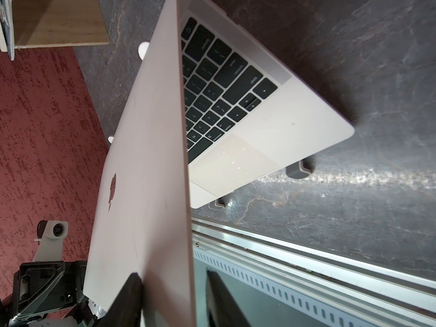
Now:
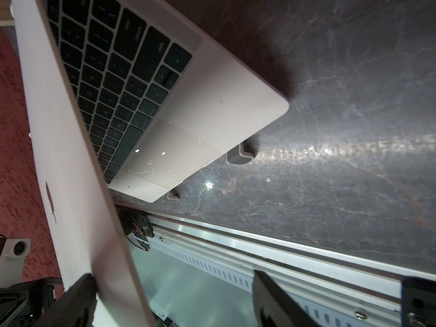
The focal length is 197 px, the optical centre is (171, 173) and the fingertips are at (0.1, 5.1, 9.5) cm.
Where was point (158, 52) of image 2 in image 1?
[250, 83]
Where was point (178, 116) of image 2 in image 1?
[249, 133]
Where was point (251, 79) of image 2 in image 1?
[325, 109]
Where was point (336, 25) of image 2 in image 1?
[404, 71]
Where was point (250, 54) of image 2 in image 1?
[319, 86]
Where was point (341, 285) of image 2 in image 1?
[392, 303]
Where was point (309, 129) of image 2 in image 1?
[370, 153]
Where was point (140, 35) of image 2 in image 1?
[239, 70]
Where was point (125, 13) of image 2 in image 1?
[233, 56]
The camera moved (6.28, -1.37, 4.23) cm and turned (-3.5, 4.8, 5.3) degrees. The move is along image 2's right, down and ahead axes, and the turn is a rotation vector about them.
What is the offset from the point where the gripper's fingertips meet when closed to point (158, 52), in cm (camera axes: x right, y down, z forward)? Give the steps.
Match in image 1: (250, 83)
Lens distortion: small
Corrected for the turn = (250, 83) rotated by (3.5, -4.8, -5.3) degrees = (224, 65)
Shift in x = 224 - 158 = 66 px
Pixels from centre = 224 - 171 = 53 px
Depth = (focal length · move right - pixels from centre · move ahead) / shift = (197 · 6.28 - 53 · 4.23) / 66 = (1237.16 - 224.19) / 66 = 1012.97 / 66 = 15.3 cm
Right of the camera ≈ -1.0 cm
Down from the camera ≈ -8.7 cm
Offset = (right, down, depth) - fingertips = (-1.0, -8.7, 15.3) - (0.1, 5.1, 9.5) = (-1.1, -13.8, 5.8) cm
Between the fingers? no
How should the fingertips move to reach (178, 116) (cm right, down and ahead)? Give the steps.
Match in image 1: (249, 133)
Lens distortion: small
Corrected for the turn = (249, 133) rotated by (3.5, -4.8, -5.3) degrees = (227, 115)
Shift in x = 227 - 178 = 49 px
Pixels from centre = 227 - 171 = 56 px
Depth = (focal length · move right - pixels from centre · move ahead) / shift = (197 · 6.28 - 56 · 4.23) / 49 = (1237.16 - 236.88) / 49 = 1000.28 / 49 = 20.4 cm
Right of the camera ≈ 0.7 cm
Down from the camera ≈ -5.5 cm
Offset = (right, down, depth) - fingertips = (0.7, -5.5, 20.4) - (0.1, 5.1, 9.5) = (0.6, -10.6, 10.9) cm
Between the fingers? no
